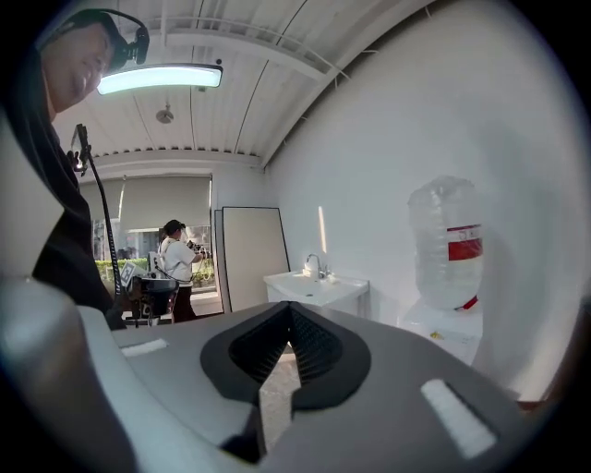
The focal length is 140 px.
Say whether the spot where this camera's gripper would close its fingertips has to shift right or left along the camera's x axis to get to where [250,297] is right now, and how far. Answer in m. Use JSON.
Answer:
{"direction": "left", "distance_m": 0.568}

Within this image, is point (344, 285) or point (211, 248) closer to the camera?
point (344, 285)

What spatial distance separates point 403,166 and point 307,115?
1545mm

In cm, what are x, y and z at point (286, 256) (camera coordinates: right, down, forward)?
(-9.0, 38.1, 224.1)

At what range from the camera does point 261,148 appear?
2.451m

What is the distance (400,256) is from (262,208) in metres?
2.042

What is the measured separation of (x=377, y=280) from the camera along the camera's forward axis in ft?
3.151

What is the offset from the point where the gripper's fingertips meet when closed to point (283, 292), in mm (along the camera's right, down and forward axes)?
(-76, 481, 1089)

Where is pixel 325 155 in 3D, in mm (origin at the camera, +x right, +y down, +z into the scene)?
(363, -843, 1389)

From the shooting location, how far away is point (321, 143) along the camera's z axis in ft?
4.666

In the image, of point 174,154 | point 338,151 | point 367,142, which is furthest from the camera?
point 174,154

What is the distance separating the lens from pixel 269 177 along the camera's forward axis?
275.7cm

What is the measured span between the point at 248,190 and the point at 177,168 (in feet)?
4.751

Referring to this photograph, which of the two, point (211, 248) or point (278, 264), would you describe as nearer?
point (278, 264)

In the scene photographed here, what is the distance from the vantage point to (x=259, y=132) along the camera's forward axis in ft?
6.627

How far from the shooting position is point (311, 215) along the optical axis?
165.6cm

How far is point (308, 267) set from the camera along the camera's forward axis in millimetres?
1750

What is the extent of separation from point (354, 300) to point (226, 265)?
160.7 centimetres

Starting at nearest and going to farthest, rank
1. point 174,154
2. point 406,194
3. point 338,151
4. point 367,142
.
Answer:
1. point 406,194
2. point 367,142
3. point 338,151
4. point 174,154

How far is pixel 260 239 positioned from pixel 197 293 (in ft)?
5.553

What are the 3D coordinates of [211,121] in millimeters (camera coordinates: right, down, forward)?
(-1198, -1646, 1561)

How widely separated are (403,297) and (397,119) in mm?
1264

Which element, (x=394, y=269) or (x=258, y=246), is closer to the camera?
(x=394, y=269)

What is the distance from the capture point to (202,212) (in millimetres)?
2391

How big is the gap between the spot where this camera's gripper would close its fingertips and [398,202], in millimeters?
1042

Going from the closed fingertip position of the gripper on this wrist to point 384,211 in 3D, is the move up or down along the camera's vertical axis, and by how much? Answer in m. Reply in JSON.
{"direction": "up", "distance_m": 0.212}

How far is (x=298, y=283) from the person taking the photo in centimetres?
135.2
